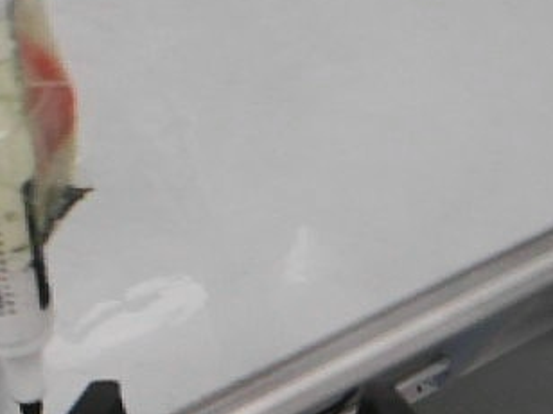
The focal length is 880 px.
The distance from the camera to the surface at (483,65) comes out to 0.224 metres.
The distance from the camera to the surface at (349,17) comes out to 0.196 metres.
The distance from the camera to the surface at (395,208) comes out to 0.232 metres.
The distance from the camera to the surface at (354,269) comes out to 0.234 metres.
